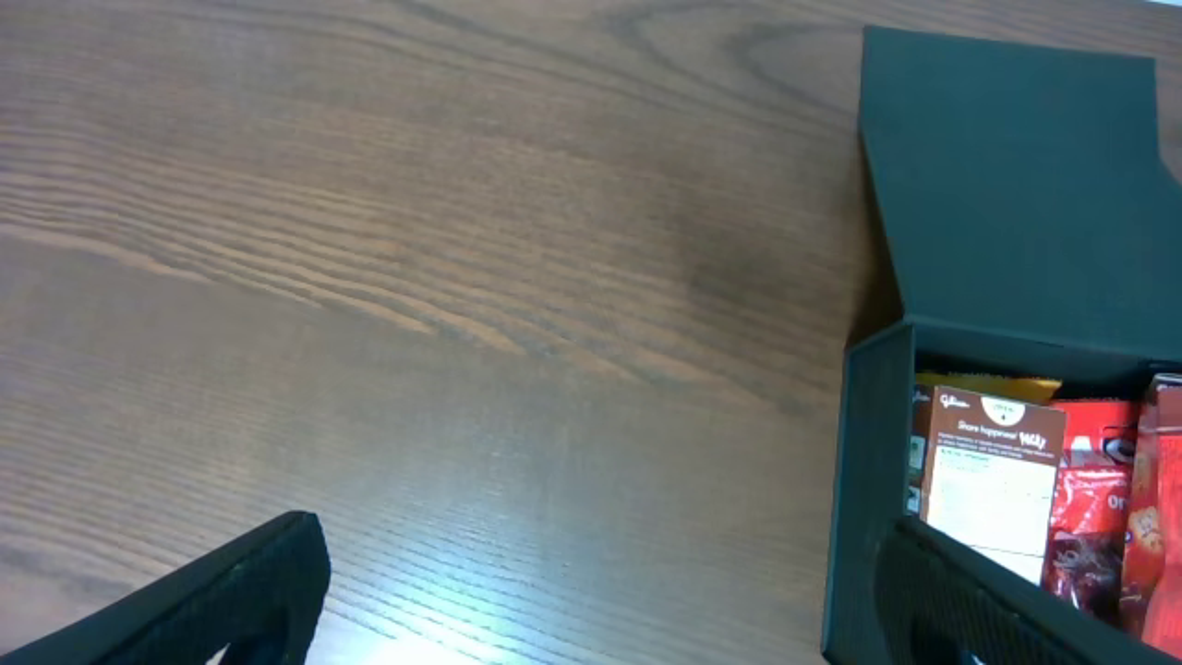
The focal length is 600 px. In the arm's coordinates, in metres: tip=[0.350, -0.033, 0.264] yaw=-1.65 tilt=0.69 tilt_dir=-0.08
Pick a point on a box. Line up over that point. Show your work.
Box: pixel (1024, 187)
Spot straight below the gripper: (593, 496)
Gap right in the image ≈ 0.265 m
Gap up in the image ≈ 0.186 m
Image right, in the arm's axes = (cos(yaw), sin(yaw)) = (cos(-1.65), sin(-1.65)) = (-0.079, -0.997)
Image up, in the arm's axes = (-sin(yaw), cos(yaw)) = (0.997, -0.079)
Move = gap right × image right + gap up × image up = 0.265 × (-0.079, -0.997) + 0.186 × (0.997, -0.079) = (0.165, -0.279) m
Goal = tip + move = (0.350, -0.033) + (0.165, -0.279) = (0.515, -0.312) m
Length of the move = √(0.165² + (-0.279)²) = 0.324 m
Already lined up (within 0.02 m)? 0.324 ≥ 0.02, so no
